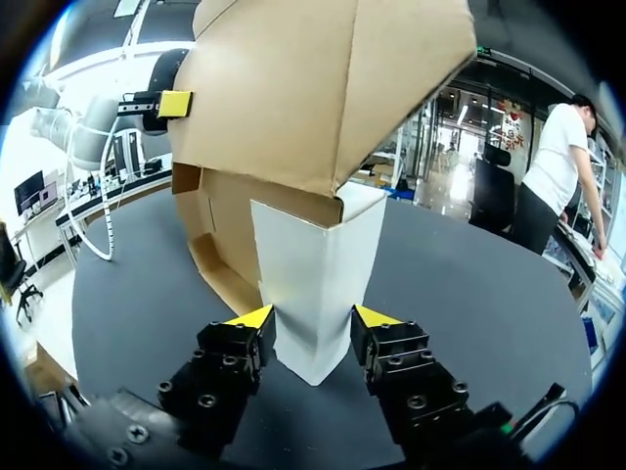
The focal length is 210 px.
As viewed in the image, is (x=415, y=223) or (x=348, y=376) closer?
(x=348, y=376)

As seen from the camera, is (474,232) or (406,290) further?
(474,232)

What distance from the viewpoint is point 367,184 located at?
2.467 metres

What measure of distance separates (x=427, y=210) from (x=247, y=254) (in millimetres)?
457

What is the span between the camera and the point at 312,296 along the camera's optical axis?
8.4cm

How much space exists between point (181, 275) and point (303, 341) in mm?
207

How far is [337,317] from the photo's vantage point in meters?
0.098

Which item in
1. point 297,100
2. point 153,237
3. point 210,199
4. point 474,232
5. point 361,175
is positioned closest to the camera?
point 297,100

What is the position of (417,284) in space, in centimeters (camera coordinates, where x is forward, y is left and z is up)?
(23.1, -12.8, -6.1)

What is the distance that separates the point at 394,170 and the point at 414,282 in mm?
2354

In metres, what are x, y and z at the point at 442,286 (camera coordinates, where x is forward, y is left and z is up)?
(0.225, -0.166, -0.066)

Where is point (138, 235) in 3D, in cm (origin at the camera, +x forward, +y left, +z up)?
(30.1, 35.5, 0.0)

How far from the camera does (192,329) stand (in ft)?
0.520

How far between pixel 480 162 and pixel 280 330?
177.6cm

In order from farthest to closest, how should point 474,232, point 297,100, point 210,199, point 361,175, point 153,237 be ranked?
point 361,175, point 474,232, point 153,237, point 210,199, point 297,100

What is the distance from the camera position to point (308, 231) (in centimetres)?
7.8

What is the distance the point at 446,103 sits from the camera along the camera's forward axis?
3.646 meters

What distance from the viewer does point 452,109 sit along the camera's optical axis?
3.621 metres

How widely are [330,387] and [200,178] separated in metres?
0.252

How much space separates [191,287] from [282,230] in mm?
194

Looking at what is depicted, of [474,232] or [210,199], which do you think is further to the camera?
[474,232]

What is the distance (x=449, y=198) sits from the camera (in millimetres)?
3128

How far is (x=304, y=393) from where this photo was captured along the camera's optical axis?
12.0cm
